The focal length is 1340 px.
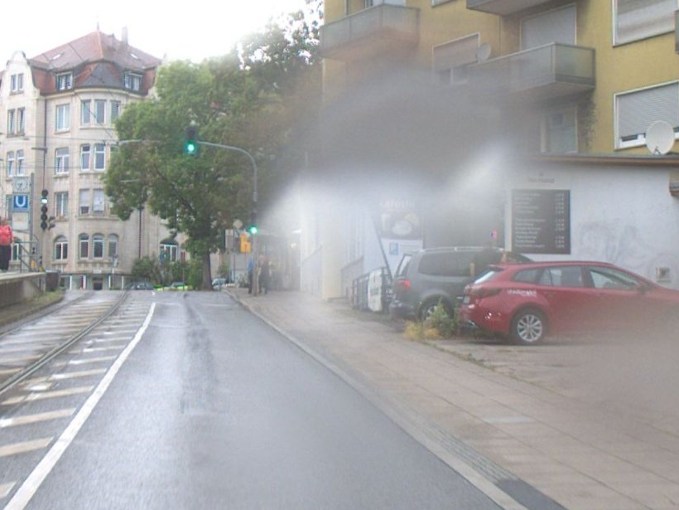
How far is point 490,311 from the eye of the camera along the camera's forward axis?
23.8 m

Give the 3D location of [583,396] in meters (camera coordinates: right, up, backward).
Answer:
(2.64, -1.46, -14.68)

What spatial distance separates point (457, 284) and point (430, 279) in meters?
0.54

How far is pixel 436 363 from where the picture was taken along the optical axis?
64.0ft

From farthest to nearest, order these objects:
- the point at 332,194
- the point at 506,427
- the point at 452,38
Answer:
the point at 332,194
the point at 452,38
the point at 506,427

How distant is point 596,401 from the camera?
14.1 meters

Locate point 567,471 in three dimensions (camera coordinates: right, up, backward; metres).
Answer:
(1.63, -1.47, -9.66)

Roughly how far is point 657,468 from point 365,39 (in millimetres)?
36425

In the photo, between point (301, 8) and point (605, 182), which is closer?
point (605, 182)

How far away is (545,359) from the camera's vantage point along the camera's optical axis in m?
19.4

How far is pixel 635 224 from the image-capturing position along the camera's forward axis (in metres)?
34.1

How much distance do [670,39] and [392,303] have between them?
10325 mm

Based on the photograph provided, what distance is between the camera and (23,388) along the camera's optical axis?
47.3 ft

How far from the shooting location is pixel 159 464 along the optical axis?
9.71 metres

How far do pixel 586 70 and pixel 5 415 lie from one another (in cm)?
2862

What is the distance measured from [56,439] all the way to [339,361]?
8.96 metres

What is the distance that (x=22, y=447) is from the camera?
1021 centimetres

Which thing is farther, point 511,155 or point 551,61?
point 551,61

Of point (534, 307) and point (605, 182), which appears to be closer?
point (534, 307)

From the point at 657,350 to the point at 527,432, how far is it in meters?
10.6

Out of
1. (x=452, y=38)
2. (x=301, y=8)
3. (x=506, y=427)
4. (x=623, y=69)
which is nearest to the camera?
(x=506, y=427)

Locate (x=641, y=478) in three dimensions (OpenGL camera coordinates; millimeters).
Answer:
(2078, -1469, -9344)

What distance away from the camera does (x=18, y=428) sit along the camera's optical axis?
11.4 metres
